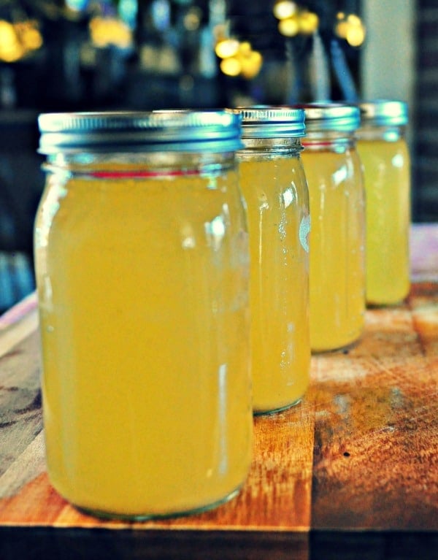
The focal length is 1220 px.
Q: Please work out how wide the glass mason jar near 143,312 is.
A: About 0.093 metres, judging by the image.
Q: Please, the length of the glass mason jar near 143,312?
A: 0.180 metres end to end.
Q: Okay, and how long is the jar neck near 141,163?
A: I make the jar neck near 141,163 about 0.084 metres.
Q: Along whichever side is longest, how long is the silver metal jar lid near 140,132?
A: 0.086 metres end to end.
